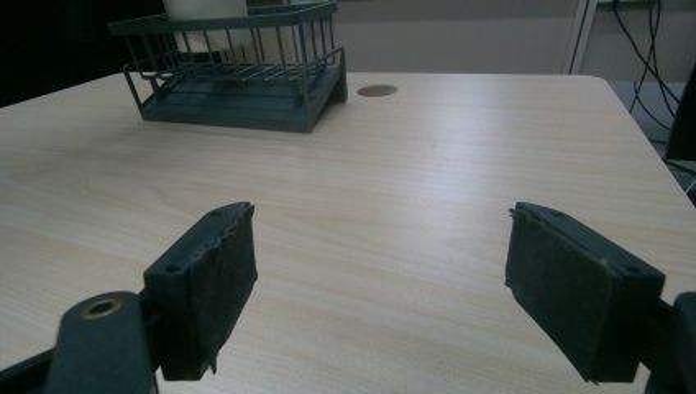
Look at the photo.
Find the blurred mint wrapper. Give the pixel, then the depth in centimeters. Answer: blurred mint wrapper not visible
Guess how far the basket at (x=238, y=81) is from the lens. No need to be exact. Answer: 41 centimeters
